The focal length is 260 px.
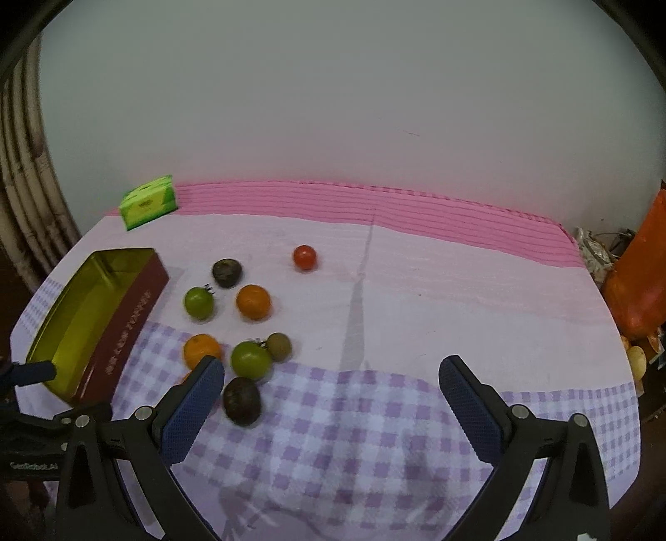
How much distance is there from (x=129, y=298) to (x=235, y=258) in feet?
0.526

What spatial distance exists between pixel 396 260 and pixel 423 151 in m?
0.259

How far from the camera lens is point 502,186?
429mm

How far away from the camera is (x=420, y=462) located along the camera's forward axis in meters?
0.160

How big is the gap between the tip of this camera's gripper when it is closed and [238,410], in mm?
110

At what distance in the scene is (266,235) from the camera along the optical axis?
382mm

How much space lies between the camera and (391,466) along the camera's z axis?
0.524 feet

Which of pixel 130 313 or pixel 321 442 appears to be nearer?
pixel 321 442

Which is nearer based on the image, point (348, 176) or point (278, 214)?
point (278, 214)

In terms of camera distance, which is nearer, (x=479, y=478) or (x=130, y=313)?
(x=479, y=478)

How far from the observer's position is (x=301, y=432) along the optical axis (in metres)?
0.186

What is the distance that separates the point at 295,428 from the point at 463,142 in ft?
1.727

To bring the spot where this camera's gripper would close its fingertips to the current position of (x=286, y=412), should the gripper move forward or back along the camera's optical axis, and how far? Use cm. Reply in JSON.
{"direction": "forward", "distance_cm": 7.0}

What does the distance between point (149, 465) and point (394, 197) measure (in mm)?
509

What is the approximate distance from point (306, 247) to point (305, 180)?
270 mm

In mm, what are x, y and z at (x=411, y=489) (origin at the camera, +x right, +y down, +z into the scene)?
(62, 162, 145)

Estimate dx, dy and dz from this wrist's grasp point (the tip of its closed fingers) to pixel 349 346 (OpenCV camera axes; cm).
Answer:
(1.7, 2.6, 11.6)

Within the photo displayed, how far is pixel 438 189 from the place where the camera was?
1.557 feet

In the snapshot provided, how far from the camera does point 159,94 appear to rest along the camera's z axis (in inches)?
15.24

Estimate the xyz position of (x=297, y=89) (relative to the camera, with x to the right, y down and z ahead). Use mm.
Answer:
(-65, -368, 384)

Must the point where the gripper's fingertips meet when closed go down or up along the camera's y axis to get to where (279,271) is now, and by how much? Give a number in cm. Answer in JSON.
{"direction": "up", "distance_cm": 5.1}

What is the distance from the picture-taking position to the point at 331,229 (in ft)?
1.279

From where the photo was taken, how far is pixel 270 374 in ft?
0.736

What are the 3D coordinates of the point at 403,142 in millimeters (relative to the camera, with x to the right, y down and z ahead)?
(138, -269, 426)

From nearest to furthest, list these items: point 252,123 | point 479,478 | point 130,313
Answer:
1. point 479,478
2. point 130,313
3. point 252,123

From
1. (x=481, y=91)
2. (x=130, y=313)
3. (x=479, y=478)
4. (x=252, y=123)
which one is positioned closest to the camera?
(x=479, y=478)

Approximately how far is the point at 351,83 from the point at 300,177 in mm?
229
